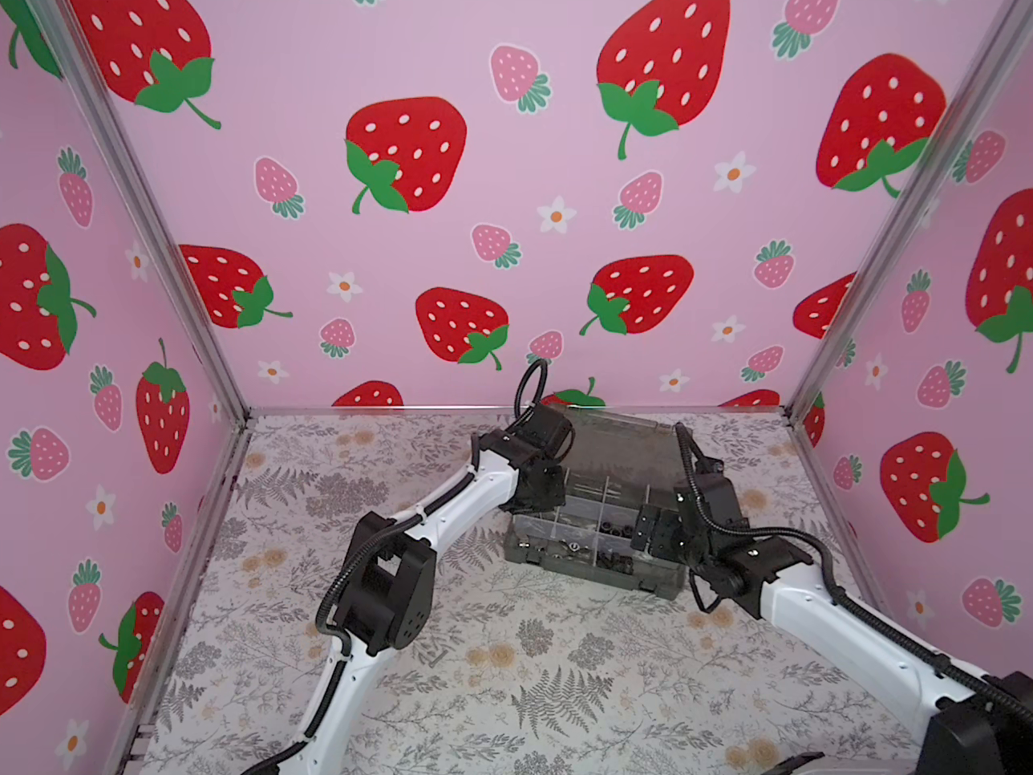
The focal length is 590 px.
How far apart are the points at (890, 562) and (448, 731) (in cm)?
77.2
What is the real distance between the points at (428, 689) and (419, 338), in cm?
64.0
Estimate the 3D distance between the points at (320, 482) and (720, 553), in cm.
74.4
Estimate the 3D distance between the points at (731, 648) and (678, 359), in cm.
57.1
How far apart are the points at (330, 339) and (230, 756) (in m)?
0.729
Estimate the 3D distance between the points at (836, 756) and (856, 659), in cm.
42.8
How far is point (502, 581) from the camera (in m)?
0.988
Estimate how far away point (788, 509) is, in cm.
108.2
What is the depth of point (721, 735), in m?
0.832
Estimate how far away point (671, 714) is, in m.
0.849
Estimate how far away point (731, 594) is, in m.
0.616
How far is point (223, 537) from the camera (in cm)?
104.8
